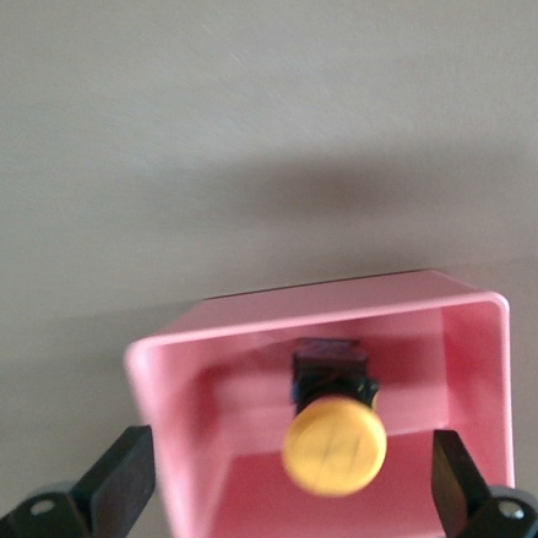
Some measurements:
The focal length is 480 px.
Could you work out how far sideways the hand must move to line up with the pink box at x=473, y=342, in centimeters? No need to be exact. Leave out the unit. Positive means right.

+8

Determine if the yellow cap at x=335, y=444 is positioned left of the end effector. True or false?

False

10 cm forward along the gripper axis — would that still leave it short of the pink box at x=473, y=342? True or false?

False

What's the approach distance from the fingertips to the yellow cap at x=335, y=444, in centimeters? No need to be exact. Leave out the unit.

1

